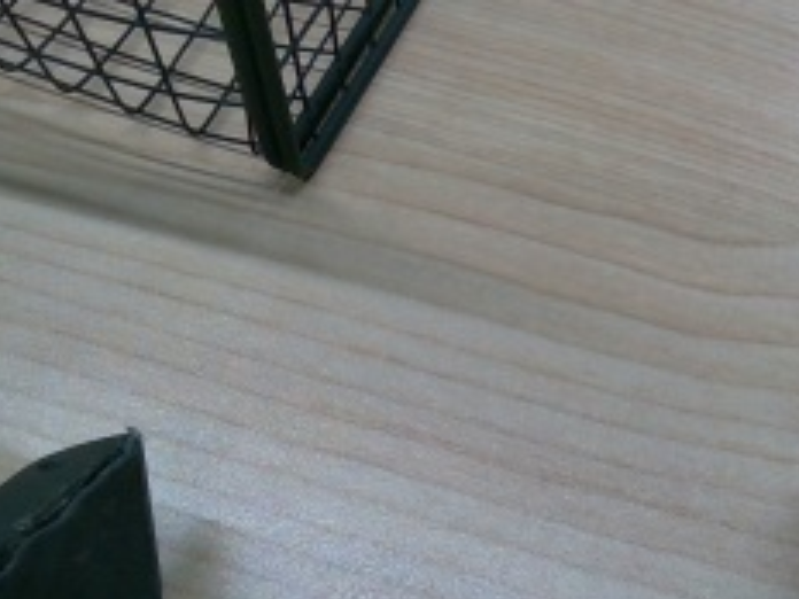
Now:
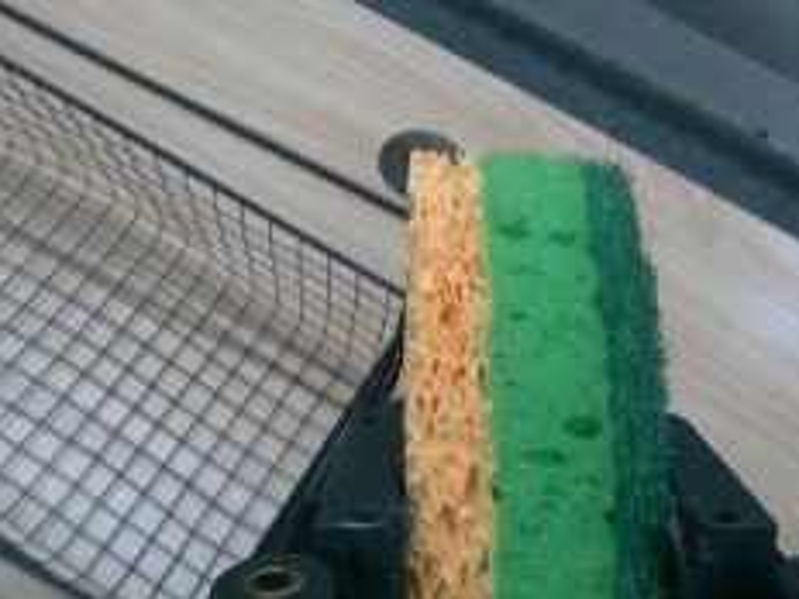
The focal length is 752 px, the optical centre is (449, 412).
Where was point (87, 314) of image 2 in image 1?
out of view
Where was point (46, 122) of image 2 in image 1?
out of view
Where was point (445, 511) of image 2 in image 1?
out of view
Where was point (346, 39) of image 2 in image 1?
out of view
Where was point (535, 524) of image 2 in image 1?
out of view
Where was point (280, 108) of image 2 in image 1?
out of view
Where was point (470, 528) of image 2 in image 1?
out of view
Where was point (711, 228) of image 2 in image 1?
out of view
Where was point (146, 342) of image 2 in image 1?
out of view
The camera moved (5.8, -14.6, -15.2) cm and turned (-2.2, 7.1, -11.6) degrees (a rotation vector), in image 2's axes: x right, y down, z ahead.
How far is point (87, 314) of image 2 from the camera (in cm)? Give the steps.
Same point in image 1: out of view, so can't triangulate
Estimated depth ≈ 32.1 cm
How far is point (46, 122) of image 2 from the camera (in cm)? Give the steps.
Same point in image 1: out of view, so can't triangulate
Estimated depth ≈ 35.4 cm
